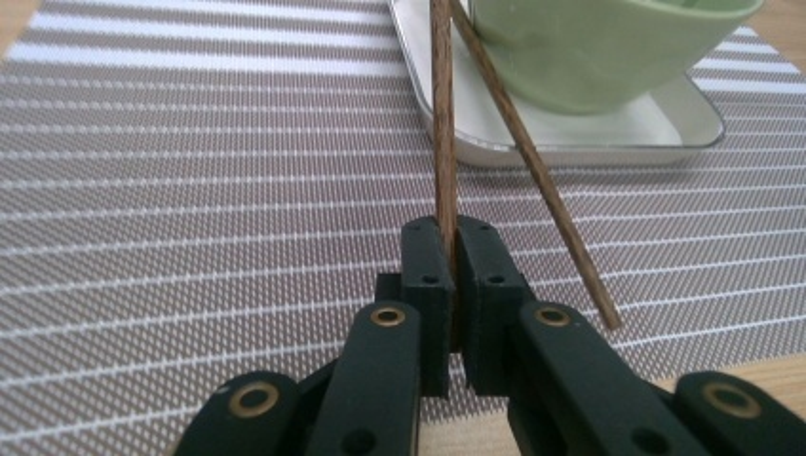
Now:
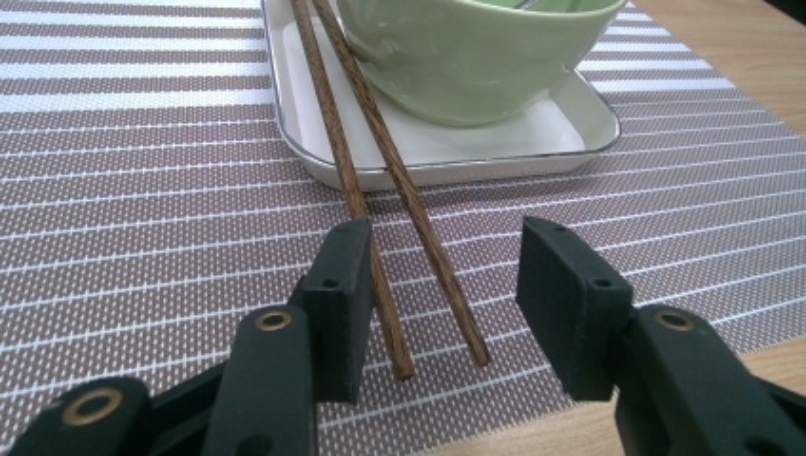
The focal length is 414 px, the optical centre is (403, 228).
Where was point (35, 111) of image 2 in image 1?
[189, 68]
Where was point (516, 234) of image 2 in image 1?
[621, 218]
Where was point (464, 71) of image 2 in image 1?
[596, 60]
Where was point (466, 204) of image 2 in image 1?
[576, 186]
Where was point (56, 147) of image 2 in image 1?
[211, 103]
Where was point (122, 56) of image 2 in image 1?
[254, 22]
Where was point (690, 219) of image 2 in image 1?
[784, 219]
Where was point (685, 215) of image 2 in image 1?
[778, 215]
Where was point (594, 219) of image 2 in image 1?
[692, 211]
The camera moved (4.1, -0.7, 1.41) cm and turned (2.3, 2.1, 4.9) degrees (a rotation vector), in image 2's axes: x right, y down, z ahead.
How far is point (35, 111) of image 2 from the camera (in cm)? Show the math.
In image 1: (189, 68)
Lens distortion: small
Corrected for the turn = (189, 68) rotated by (-2.3, -2.1, -4.9) degrees = (160, 103)
Parallax in x = 160 - 35 = 125 px
Pixels from centre = 160 - 403 = -243 px
Depth = (focal length * move right - pixels from centre * move ahead) / parallax = (414 * 4.1 - (-243) * 1.41) / 125 = (1697.4 - (-342.63)) / 125 = 2040.03 / 125 = 16.3 cm
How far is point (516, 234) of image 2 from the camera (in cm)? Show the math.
In image 1: (621, 218)
Lens distortion: small
Corrected for the turn = (621, 218) rotated by (-2.3, -2.1, -4.9) degrees = (601, 217)
Parallax in x = 601 - 516 = 85 px
Pixels from centre = 601 - 403 = 198 px
Depth = (focal length * move right - pixels from centre * move ahead) / parallax = (414 * 4.1 - 198 * 1.41) / 85 = (1697.4 - 279.18) / 85 = 1418.22 / 85 = 16.7 cm
